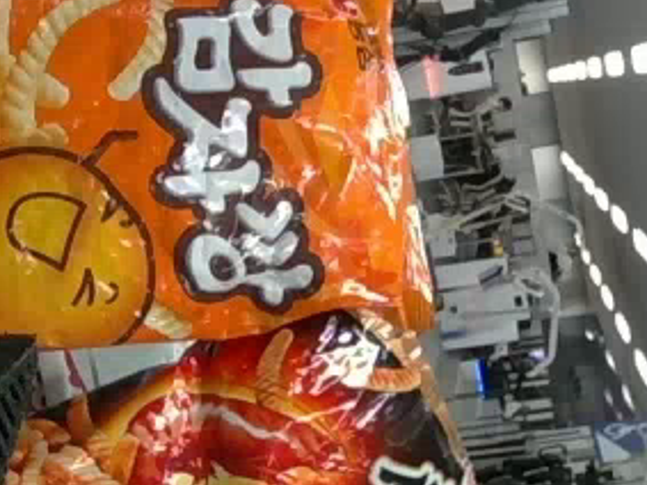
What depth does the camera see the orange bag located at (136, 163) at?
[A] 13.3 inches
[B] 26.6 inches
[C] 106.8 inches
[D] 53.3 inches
A
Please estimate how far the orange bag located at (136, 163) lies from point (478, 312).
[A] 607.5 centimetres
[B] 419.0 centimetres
A
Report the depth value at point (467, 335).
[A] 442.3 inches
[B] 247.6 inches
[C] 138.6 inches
B
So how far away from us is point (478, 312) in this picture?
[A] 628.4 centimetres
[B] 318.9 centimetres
A
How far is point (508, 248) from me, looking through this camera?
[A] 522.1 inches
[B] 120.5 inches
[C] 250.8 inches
C
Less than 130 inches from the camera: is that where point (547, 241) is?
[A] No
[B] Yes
A
